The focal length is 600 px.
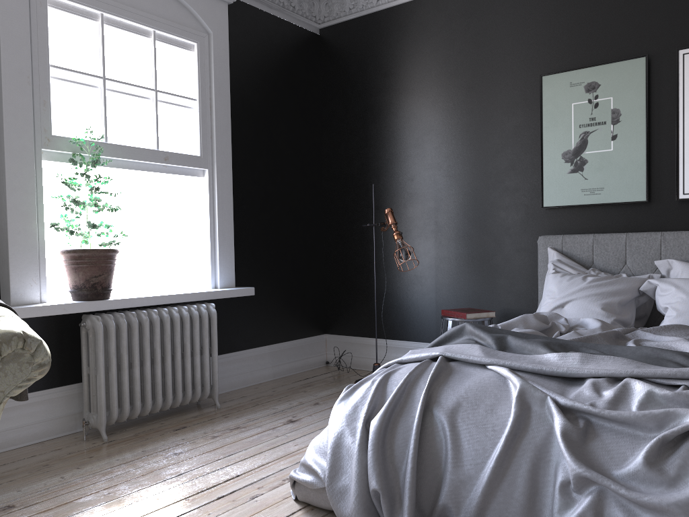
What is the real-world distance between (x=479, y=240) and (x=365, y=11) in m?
2.54

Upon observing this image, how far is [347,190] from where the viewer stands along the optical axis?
20.0ft

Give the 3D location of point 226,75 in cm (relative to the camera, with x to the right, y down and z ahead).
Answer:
(-100, -164, 503)

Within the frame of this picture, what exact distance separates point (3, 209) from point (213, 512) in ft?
7.50

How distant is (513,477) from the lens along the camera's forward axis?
7.17 ft

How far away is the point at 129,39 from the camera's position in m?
4.36

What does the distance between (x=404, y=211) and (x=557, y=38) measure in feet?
6.42

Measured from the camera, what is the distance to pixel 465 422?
7.85ft

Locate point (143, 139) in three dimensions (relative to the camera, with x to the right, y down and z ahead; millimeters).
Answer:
(-1500, -976, 4455)

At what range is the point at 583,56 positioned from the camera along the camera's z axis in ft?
15.3

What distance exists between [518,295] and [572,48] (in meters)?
2.02

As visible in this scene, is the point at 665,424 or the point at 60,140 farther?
the point at 60,140

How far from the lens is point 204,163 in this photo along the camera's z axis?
4.88 metres

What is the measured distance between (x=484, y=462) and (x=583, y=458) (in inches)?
14.4

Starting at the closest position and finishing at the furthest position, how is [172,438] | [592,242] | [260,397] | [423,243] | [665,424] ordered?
[665,424] → [172,438] → [592,242] → [260,397] → [423,243]

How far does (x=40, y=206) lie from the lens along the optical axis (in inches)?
150

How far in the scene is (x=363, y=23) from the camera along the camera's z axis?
589cm

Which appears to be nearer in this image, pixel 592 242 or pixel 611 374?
pixel 611 374

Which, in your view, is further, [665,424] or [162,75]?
[162,75]

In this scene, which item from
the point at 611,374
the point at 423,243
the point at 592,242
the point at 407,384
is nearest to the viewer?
the point at 611,374

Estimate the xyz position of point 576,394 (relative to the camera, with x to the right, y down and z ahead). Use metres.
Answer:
(0.91, 0.49, 2.33)

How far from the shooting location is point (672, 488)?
1883 millimetres

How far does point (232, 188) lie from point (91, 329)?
175 centimetres
